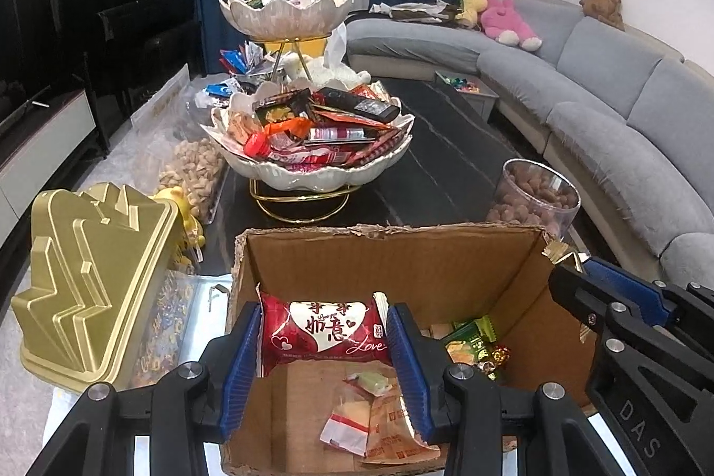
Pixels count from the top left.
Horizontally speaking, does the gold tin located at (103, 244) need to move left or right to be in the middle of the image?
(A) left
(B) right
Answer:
B
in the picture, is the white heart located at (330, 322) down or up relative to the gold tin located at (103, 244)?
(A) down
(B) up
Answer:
A
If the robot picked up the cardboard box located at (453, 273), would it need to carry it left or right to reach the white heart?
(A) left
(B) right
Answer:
A
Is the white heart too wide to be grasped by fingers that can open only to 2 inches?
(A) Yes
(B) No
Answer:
B
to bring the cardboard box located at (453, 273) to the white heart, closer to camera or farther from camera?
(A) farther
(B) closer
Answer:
B
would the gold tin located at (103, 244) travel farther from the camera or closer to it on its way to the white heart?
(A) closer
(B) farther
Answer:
A
